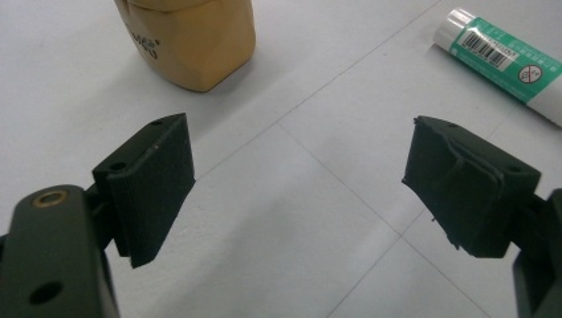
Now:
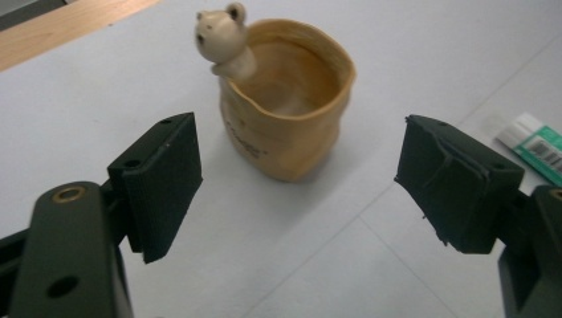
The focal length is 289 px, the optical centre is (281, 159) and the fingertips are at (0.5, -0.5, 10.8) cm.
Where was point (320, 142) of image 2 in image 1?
[219, 29]
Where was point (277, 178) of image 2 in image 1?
[188, 87]
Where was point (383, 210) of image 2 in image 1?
[305, 115]
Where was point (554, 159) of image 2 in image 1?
[488, 50]
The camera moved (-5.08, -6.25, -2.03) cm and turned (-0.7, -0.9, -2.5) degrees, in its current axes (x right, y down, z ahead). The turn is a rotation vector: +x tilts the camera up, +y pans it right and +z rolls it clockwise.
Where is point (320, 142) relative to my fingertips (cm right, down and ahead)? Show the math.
In image 1: (219, 29)
Lens distortion: small
Corrected for the turn = (219, 29) rotated by (0.7, 0.9, 2.5) degrees = (229, 23)
Disparity in y = 23 - 142 = -119 px
Pixels from centre = 23 - 159 = -136 px
Depth = (focal length · move down - pixels from centre · move ahead) / disparity = (289 · (-6.25) - (-136) · (-2.03)) / (-119) = (-1806.25 - 276.08) / (-119) = -2082.33 / (-119) = 17.5 cm
Right of the camera = (x - centre x) · depth / focal length = (320 - 281) · 17.5 / 289 = 2.4 cm
Down from the camera = (y - centre y) · depth / focal length = (142 - 159) · 17.5 / 289 = -1.0 cm
Offset = (right, down, depth) - fingertips = (2.4, -1.0, 17.5) - (0.5, -0.5, 10.8) = (1.9, -0.5, 6.7) cm
Would the fingertips close on that exact spot? no
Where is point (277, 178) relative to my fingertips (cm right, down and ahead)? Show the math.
In image 1: (188, 87)
Lens distortion: small
Corrected for the turn = (188, 87) rotated by (0.7, 0.9, 2.5) degrees = (196, 80)
Disparity in y = 80 - 178 = -98 px
Pixels from centre = 80 - 159 = -79 px
Depth = (focal length · move down - pixels from centre · move ahead) / disparity = (289 · (-6.25) - (-79) · (-2.03)) / (-98) = (-1806.25 - 160.37) / (-98) = -1966.62 / (-98) = 20.1 cm
Right of the camera = (x - centre x) · depth / focal length = (277 - 281) · 20.1 / 289 = -0.3 cm
Down from the camera = (y - centre y) · depth / focal length = (178 - 159) · 20.1 / 289 = 1.3 cm
Offset = (right, down, depth) - fingertips = (-0.3, 1.3, 20.1) - (0.5, -0.5, 10.8) = (-0.8, 1.8, 9.3) cm
Would the fingertips close on that exact spot? no
